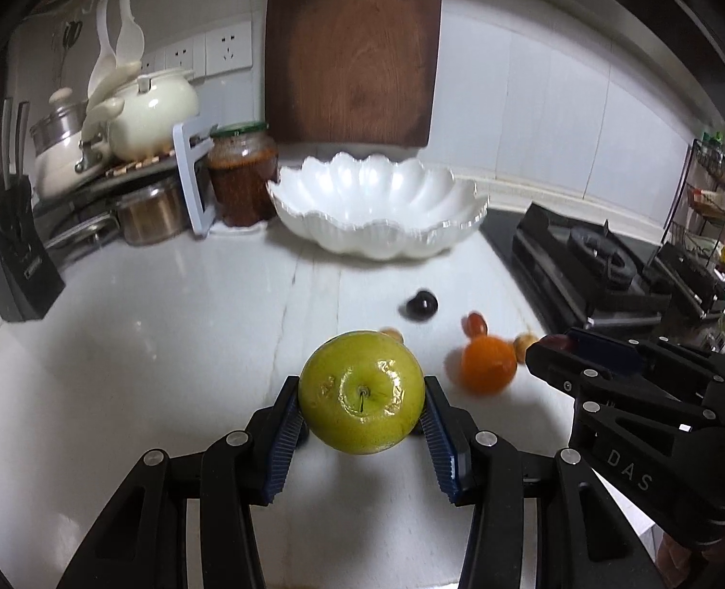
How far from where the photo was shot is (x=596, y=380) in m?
0.089

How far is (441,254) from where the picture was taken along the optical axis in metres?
0.357

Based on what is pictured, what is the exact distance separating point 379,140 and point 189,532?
20.76 inches

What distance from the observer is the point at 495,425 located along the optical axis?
0.603ft

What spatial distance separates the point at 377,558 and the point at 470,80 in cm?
60.8

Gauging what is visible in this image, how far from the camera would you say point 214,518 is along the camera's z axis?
1.66 inches

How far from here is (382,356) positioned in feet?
0.321

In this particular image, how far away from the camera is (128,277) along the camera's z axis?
305mm

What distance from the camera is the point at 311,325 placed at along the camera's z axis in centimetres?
25.6

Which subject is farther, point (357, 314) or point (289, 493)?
point (357, 314)

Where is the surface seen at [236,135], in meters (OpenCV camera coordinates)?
(-0.156, -0.200, 0.307)

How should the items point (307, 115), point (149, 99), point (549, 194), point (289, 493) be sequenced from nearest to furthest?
point (289, 493) → point (149, 99) → point (307, 115) → point (549, 194)

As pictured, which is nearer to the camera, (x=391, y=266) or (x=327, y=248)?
(x=327, y=248)

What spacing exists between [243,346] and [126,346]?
5.28 inches

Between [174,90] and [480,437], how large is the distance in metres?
0.494

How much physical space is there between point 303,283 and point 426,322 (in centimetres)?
13.1

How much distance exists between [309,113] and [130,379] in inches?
17.05

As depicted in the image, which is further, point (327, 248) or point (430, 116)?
point (430, 116)

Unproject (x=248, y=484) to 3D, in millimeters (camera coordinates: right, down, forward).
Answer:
(-29, 47, 59)

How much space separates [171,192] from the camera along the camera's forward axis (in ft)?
1.114

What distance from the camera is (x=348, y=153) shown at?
18.68 inches

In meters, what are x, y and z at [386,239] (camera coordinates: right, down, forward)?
(0.022, -0.051, 0.272)

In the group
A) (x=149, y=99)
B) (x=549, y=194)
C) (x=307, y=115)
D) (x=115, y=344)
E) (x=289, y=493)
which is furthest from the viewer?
(x=549, y=194)
